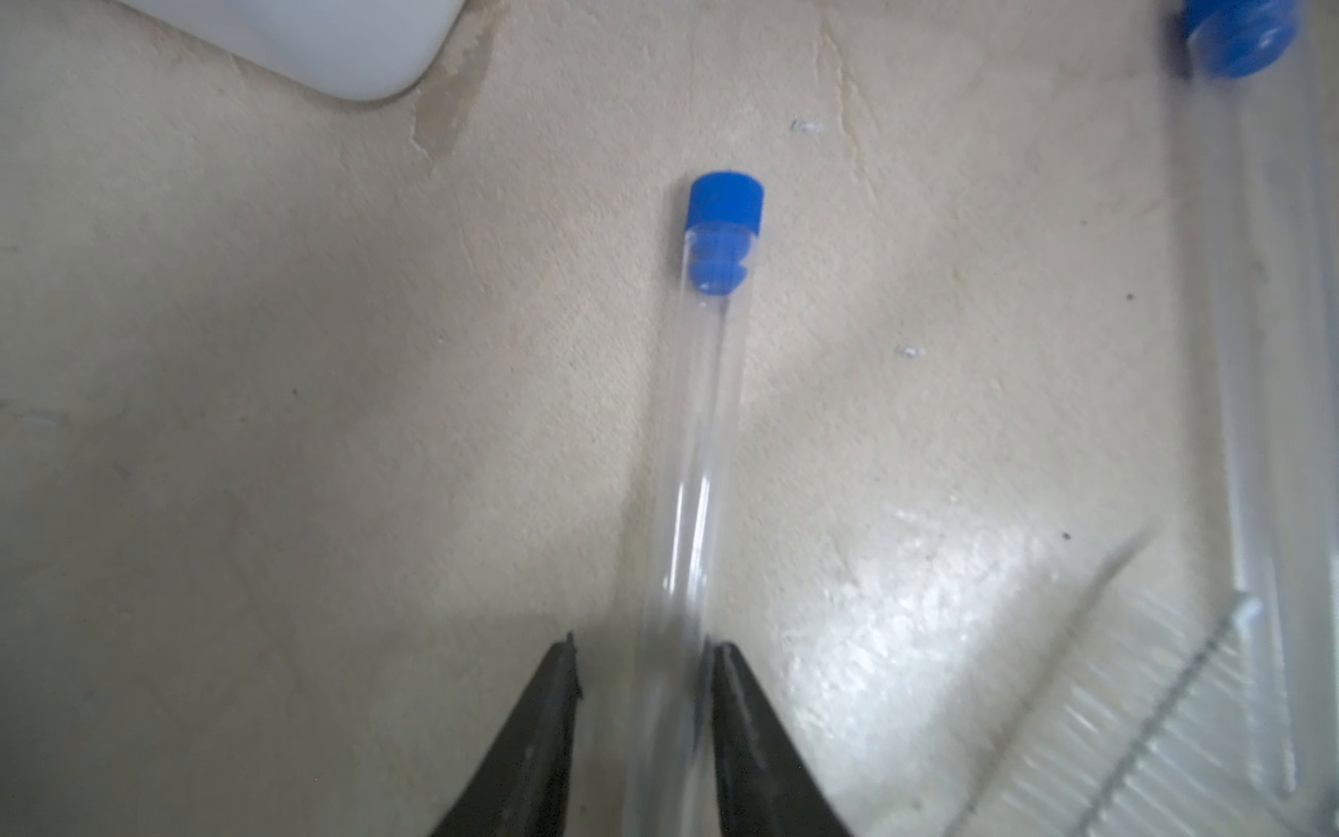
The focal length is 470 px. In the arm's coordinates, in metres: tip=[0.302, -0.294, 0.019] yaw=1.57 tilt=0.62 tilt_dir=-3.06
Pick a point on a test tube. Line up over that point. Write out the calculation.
Test tube: pixel (699, 405)
Going straight down, the gripper lands at: (640, 667)
Error right in the picture ≈ 0.014 m
Error up in the picture ≈ 0.052 m
Picture right, in the arm's axes = (cos(yaw), sin(yaw)) = (cos(1.57), sin(1.57)) = (0.001, 1.000)
Picture up, in the arm's axes = (-sin(yaw), cos(yaw)) = (-1.000, 0.001)
Move = error right · picture right + error up · picture up = 0.014 · (0.001, 1.000) + 0.052 · (-1.000, 0.001) = (-0.052, 0.014) m
Target = tip + move = (0.302, -0.294) + (-0.052, 0.014) = (0.250, -0.280) m
Length of the move = √((-0.052)² + 0.014²) = 0.054 m
Lined up before moving (within 0.02 m)? 0.054 ≥ 0.02, so no
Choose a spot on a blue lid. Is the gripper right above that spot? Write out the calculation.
Blue lid: pixel (727, 193)
Going straight down, the gripper lands at: (640, 667)
Error right in the picture ≈ 0.020 m
Error up in the picture ≈ 0.092 m
Picture right, in the arm's axes = (cos(yaw), sin(yaw)) = (cos(1.57), sin(1.57)) = (0.001, 1.000)
Picture up, in the arm's axes = (-sin(yaw), cos(yaw)) = (-1.000, 0.001)
Move = error right · picture right + error up · picture up = 0.020 · (0.001, 1.000) + 0.092 · (-1.000, 0.001) = (-0.092, 0.020) m
Target = tip + move = (0.302, -0.294) + (-0.092, 0.020) = (0.210, -0.274) m
Length of the move = √((-0.092)² + 0.020²) = 0.094 m
Lined up (within 0.02 m)? 0.094 ≥ 0.02, so no
